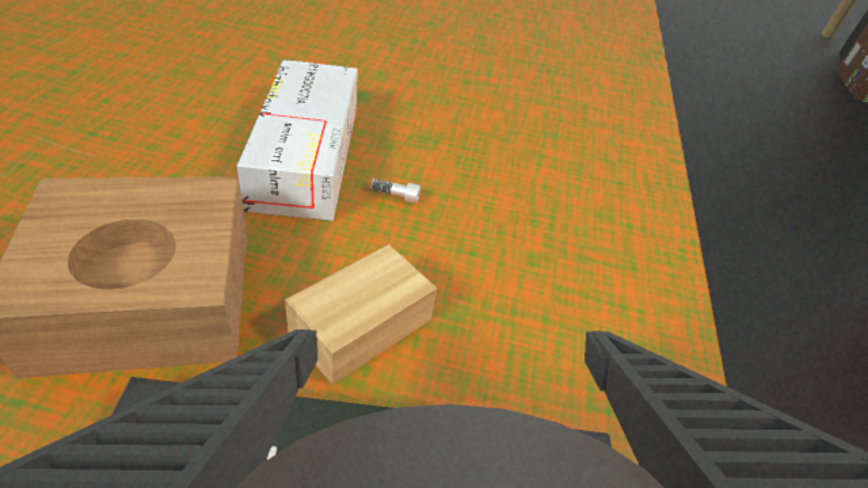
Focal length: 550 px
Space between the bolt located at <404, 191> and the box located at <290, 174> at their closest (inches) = 0.6 inches
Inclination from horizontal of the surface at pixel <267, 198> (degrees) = 90°
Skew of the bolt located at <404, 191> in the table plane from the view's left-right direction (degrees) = 12°
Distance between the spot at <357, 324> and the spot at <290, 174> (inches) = 3.3 inches
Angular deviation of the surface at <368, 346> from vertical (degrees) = 0°
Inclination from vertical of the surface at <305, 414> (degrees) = 90°
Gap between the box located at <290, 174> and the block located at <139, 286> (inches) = 0.6 inches
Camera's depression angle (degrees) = 44°
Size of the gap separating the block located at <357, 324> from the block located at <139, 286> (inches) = 0.7 inches
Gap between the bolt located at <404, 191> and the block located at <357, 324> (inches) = 1.9 inches
